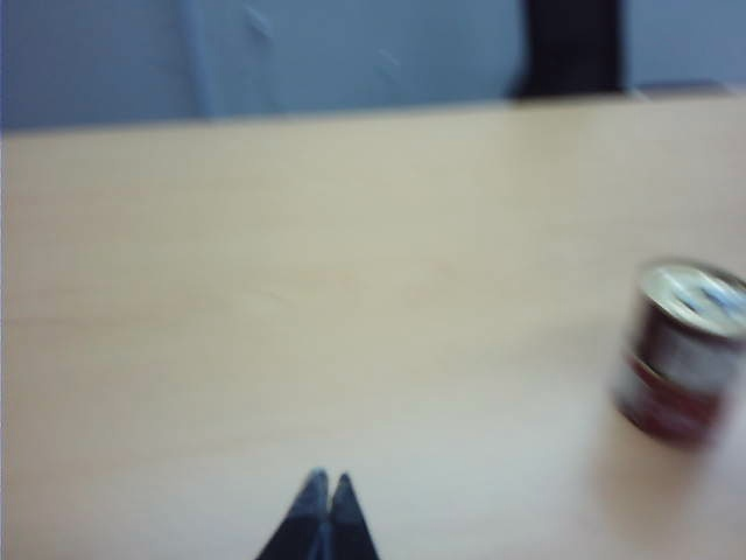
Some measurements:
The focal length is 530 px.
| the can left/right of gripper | Right |
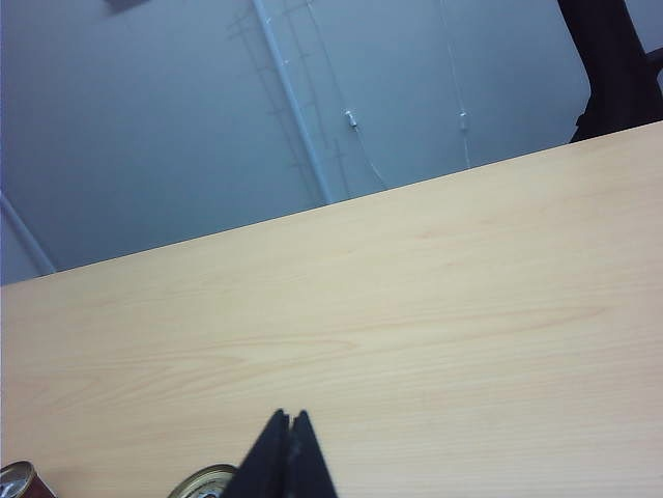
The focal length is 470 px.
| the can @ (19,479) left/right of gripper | Left |
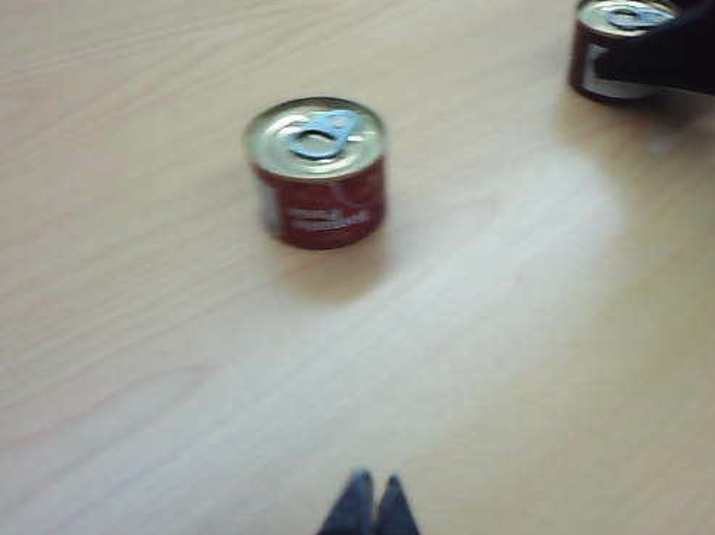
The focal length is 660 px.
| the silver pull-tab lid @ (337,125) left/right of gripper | Left |
